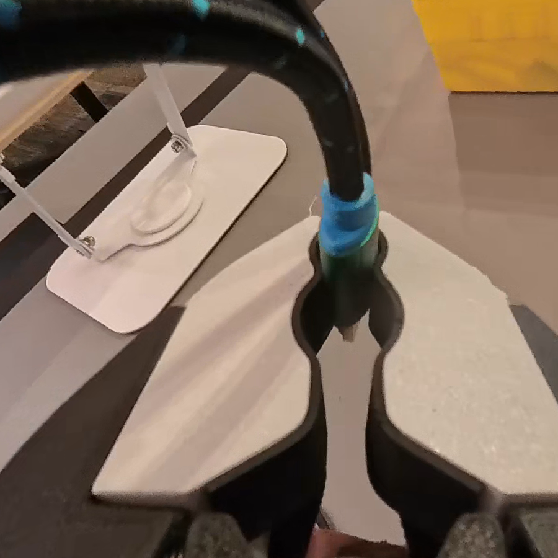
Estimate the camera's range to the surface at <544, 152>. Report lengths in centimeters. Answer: 33.1 centimeters
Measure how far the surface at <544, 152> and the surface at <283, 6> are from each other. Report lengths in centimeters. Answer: 33.2 centimeters
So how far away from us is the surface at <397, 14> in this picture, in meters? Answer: 0.527 meters
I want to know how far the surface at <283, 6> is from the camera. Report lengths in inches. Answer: 2.6 inches
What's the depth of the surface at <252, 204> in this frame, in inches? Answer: 17.6 inches
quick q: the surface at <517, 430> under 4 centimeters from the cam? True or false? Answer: false
